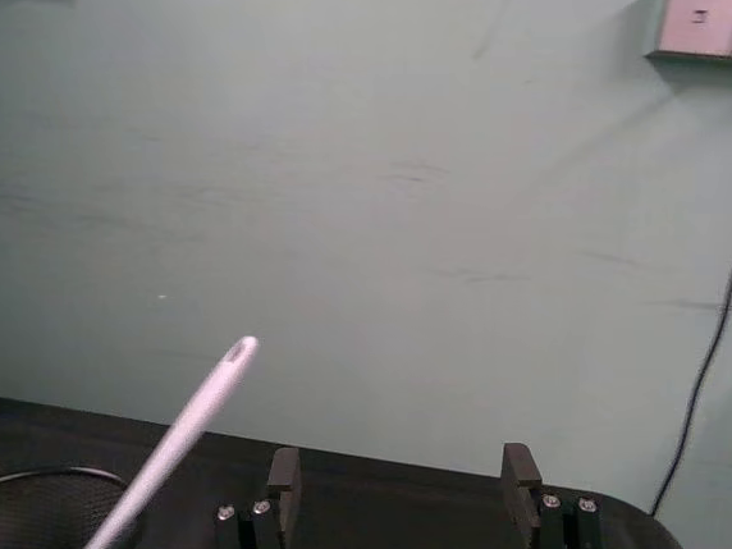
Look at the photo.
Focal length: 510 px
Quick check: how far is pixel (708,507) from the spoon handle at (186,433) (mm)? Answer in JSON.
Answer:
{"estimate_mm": 920}
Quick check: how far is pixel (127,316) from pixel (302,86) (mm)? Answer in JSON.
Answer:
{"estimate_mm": 452}
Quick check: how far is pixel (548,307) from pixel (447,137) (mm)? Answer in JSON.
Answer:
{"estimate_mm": 296}
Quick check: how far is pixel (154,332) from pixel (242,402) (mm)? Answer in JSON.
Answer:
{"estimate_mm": 181}
